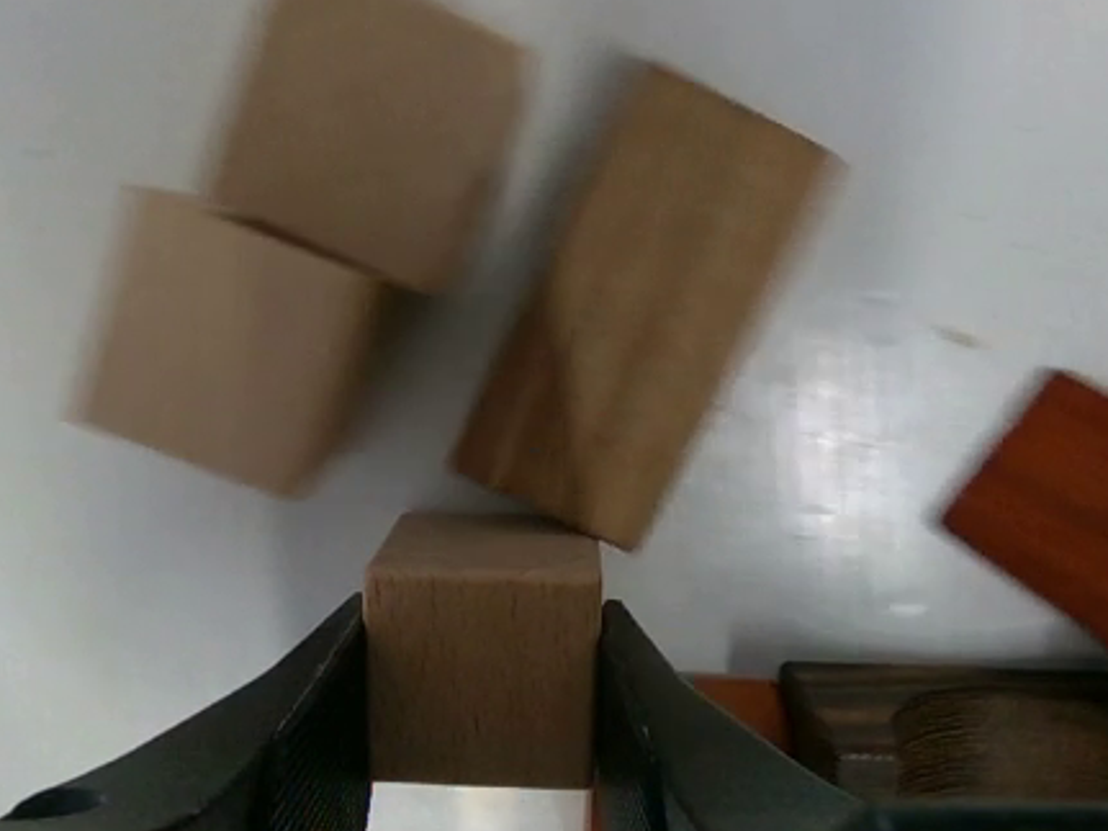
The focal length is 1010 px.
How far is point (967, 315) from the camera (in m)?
0.147
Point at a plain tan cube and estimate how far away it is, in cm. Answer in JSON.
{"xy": [482, 603], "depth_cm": 12.6}
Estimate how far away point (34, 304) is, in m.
0.149
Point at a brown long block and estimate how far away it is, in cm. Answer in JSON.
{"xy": [607, 376], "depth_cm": 13.7}
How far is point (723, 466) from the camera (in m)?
0.153
